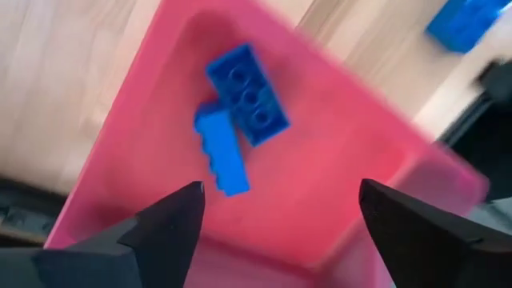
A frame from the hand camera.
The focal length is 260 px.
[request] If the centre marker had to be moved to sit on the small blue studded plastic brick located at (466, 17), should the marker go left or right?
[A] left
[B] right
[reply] [B]
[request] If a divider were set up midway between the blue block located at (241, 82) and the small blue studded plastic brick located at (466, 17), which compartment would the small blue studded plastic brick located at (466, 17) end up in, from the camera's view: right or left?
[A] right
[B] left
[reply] [A]
